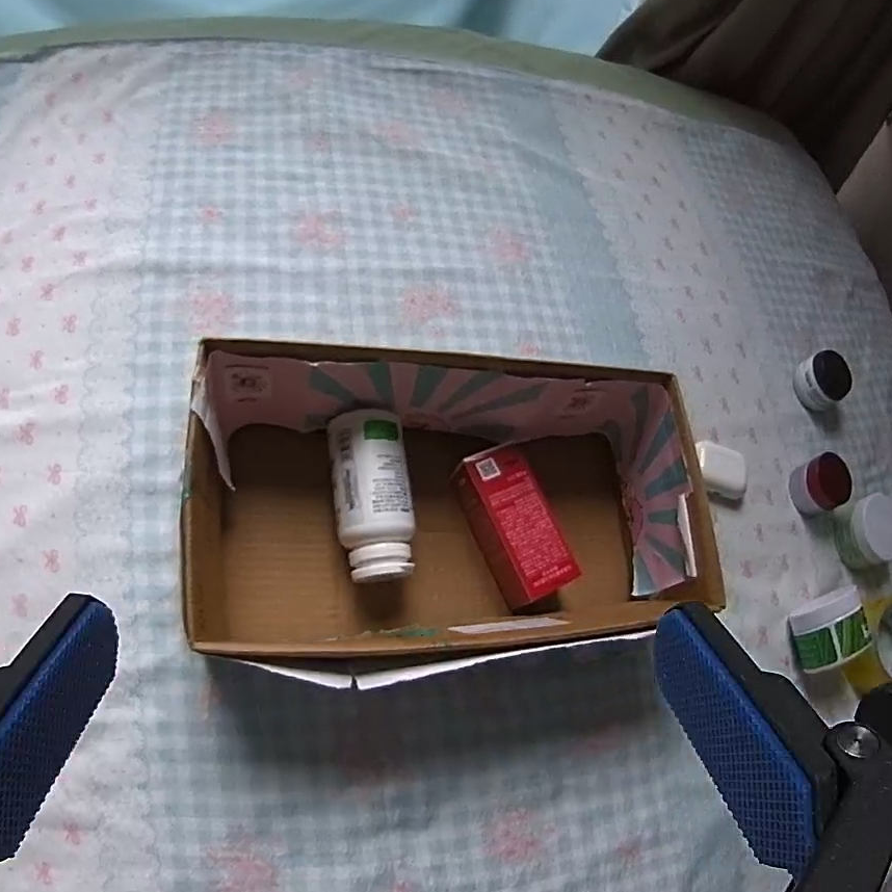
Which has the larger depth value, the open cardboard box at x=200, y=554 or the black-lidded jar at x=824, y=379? The black-lidded jar
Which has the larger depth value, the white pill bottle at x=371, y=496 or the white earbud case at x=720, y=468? The white earbud case
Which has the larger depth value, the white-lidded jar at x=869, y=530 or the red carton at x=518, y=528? The white-lidded jar
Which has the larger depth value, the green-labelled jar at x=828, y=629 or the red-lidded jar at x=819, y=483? The red-lidded jar
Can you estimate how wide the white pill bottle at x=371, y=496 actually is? 4.9 centimetres
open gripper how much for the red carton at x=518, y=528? 5.5 centimetres
